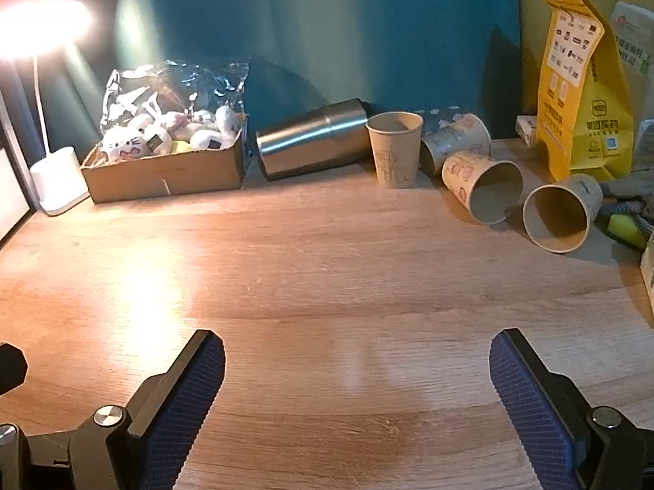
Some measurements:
- Does the steel tumbler measure wider than 10 centimeters? Answer in JSON.
- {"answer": false}
- Compared with the lit desk lamp, is the steel tumbler on the right or the left in the picture? Answer in JSON.
- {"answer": "right"}
- quick one: does the steel tumbler move right or left to get to the yellow pouch? Answer in JSON.
- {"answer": "right"}
